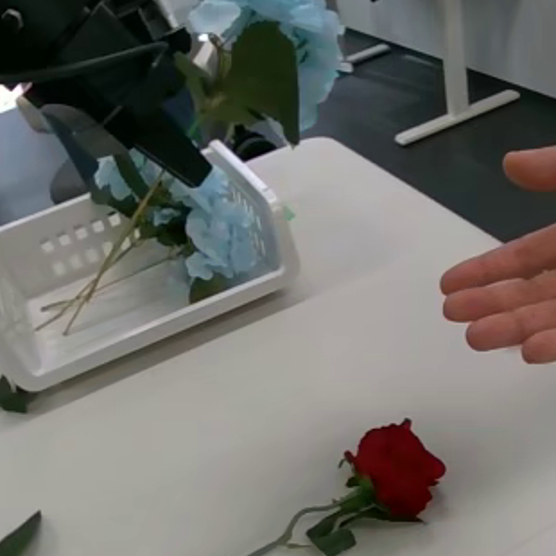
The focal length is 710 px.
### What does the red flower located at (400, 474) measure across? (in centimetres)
5.4 centimetres

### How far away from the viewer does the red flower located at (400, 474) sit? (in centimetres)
58.0 centimetres

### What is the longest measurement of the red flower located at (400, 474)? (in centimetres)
7.9 centimetres

